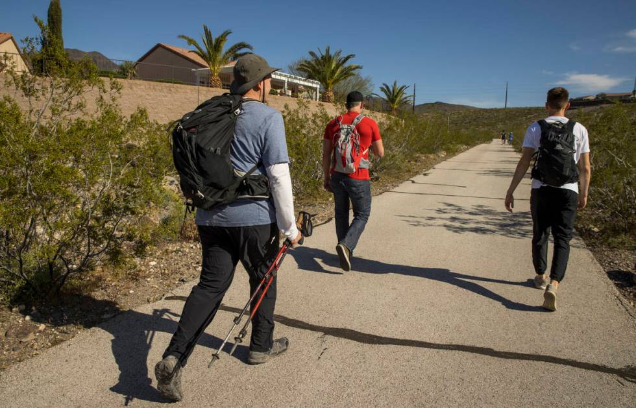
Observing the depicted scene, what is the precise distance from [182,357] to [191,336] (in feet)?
0.38

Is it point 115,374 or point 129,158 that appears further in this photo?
point 129,158

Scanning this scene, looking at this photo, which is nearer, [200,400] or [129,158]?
[200,400]

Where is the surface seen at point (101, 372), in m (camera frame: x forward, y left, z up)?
(2.87, 1.36, -1.06)

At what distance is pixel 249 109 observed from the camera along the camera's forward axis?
2.61m

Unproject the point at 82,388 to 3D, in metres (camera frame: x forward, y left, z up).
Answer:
(2.70, 1.39, -1.09)

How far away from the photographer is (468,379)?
2869 mm

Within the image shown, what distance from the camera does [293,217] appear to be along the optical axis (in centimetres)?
271

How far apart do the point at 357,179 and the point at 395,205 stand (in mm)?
4375

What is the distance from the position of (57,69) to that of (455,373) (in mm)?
4137

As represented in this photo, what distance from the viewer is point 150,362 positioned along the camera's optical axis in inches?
118

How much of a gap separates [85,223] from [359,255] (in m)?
3.02

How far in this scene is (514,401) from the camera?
2.64m

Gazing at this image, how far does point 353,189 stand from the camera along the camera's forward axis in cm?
471

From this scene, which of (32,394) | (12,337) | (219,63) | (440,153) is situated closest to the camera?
(32,394)

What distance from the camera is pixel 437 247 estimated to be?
235 inches

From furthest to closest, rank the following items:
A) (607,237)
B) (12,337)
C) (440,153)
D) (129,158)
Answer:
(440,153) → (607,237) → (129,158) → (12,337)

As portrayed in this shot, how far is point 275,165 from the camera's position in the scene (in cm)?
261

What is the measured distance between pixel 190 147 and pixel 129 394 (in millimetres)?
1488

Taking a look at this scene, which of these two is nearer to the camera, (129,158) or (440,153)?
(129,158)

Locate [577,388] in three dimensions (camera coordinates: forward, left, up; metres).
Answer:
(2.78, -1.58, -1.12)

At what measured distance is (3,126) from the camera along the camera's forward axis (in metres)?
3.30

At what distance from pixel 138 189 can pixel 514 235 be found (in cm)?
522
